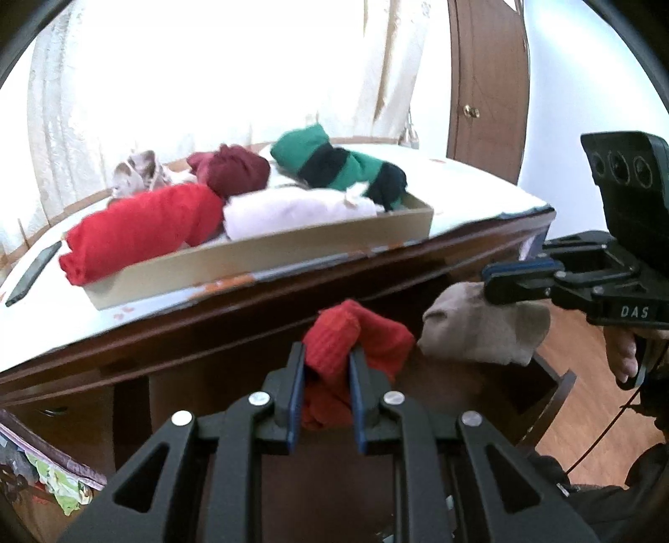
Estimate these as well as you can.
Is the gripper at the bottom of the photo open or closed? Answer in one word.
Open
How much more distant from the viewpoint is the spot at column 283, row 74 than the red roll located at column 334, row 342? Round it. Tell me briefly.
Something like 36 centimeters.
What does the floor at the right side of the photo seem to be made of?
Wood or wood-look laminate
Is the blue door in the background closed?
The door is brown, and it looks closed.
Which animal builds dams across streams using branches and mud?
Beavers build dams across streams using branches and mud.
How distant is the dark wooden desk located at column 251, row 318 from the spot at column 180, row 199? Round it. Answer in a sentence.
They're about 11 centimeters apart.
